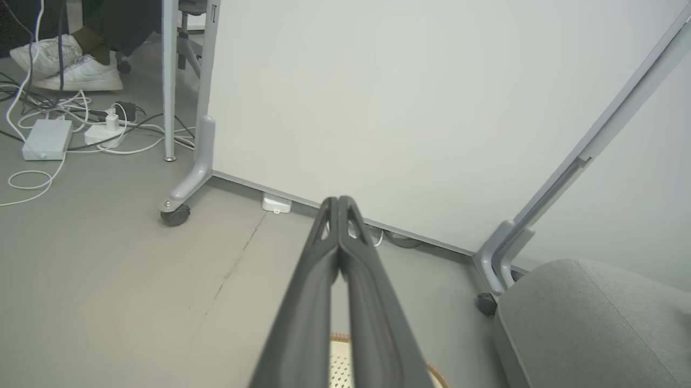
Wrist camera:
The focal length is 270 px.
is pixel (x=414, y=258) behind pixel (x=541, y=289) depth-wise
Yes or no?

yes

Does pixel (x=211, y=352) appear deeper in the image than pixel (x=271, y=169)? Yes or no?

no

If I'm looking through this camera, how far away is pixel (x=482, y=147) in centimeters? Tell me briefly.

Estimated at 71.6 centimeters.

Find the distance between pixel (x=414, y=258) and pixel (x=182, y=50). Use centimeters. Answer in a sentence.

They're about 180.8 centimeters apart.

What's the distance from my viewpoint to pixel (x=182, y=50) in centimeters? Answer in a sentence.

It's roughly 160.8 centimeters from the lens.

What's the distance from my viewpoint to pixel (x=622, y=33) in centimeters? Answer in a sentence.

That's 55.5 centimeters.

Taking depth into account, what's the distance between pixel (x=541, y=289) and pixel (x=271, y=169) in centimeters? Tell me briefly.

Estimated: 74.7 centimeters.

What is the distance between pixel (x=482, y=147) and pixel (x=211, y=352), measured point to point in centimeters? Tell me briefly.

Looks like 78.7 centimeters.

